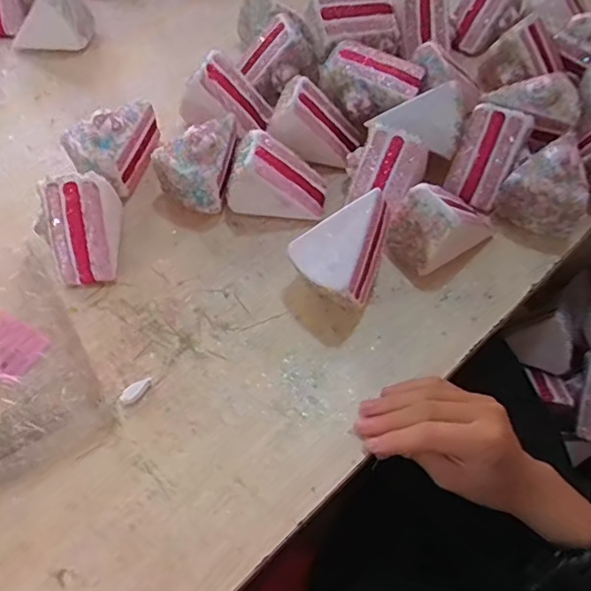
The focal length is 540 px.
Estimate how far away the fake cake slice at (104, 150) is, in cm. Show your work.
Edge pixels: (146, 101), (99, 175)
Physical size ≈ 8.2 cm
Size in pixels = √((146 − 99)² + (175 − 101)²) = 88 px
Distance from the camera = focal length × physical size ÷ size in pixels = 540 × 8.2 ÷ 88 = 50.3 cm
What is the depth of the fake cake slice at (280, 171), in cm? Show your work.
Edge pixels: (226, 188), (325, 189)
Physical size ≈ 8.9 cm
Size in pixels = √((325 − 226)² + (189 − 188)²) = 99 px
Distance from the camera = focal length × physical size ÷ size in pixels = 540 × 8.9 ÷ 99 = 48.5 cm
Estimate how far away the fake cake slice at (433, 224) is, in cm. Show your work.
Edge pixels: (409, 189), (487, 239)
Physical size ≈ 7.8 cm
Size in pixels = √((487 − 409)² + (239 − 189)²) = 93 px
Distance from the camera = focal length × physical size ÷ size in pixels = 540 × 7.8 ÷ 93 = 45.3 cm
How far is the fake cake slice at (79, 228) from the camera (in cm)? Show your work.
Edge pixels: (77, 173), (77, 286)
Physical size ≈ 9.6 cm
Size in pixels = 286 − 173 = 113 px
Distance from the camera = focal length × physical size ÷ size in pixels = 540 × 9.6 ÷ 113 = 45.9 cm
